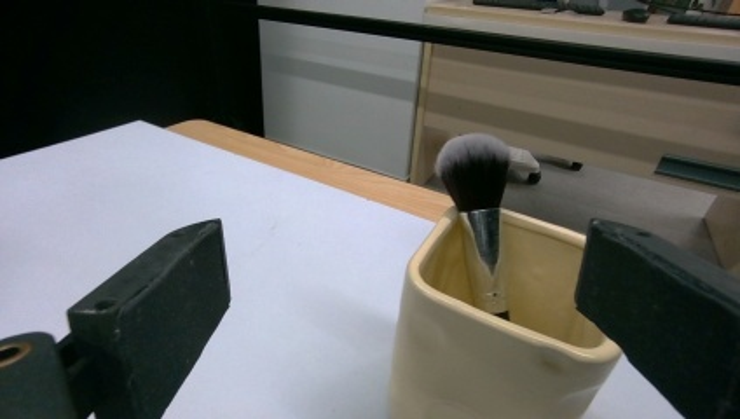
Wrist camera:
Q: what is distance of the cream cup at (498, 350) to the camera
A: 13.5 centimeters
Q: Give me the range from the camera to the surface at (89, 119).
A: 106.3 centimeters
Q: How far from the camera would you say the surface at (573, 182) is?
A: 186.5 centimeters
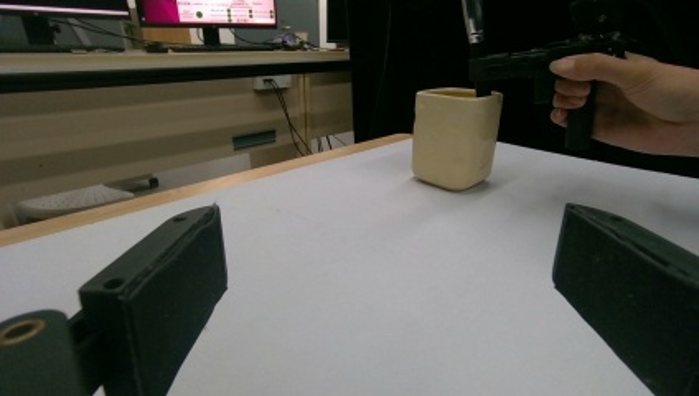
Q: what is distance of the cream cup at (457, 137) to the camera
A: 39.7 centimeters
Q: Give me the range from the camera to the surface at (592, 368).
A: 19.5 centimeters
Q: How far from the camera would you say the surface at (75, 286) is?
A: 26.2 centimeters
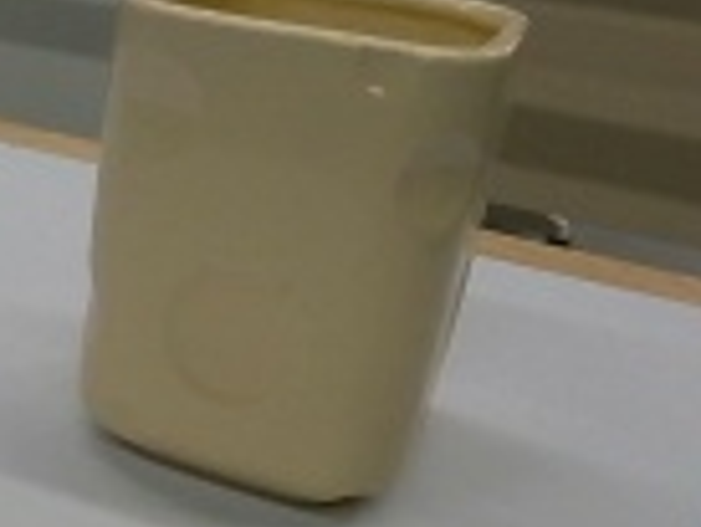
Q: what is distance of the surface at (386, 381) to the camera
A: 24.8 centimeters
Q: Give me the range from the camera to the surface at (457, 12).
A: 28.8 centimeters
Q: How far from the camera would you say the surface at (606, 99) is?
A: 146.6 centimeters
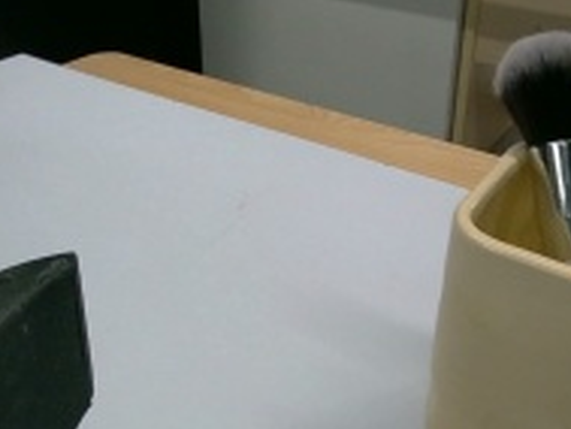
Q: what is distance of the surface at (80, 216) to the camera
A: 40.5 centimeters
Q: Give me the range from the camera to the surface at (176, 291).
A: 33.9 centimeters
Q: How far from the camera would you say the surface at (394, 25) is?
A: 155.5 centimeters
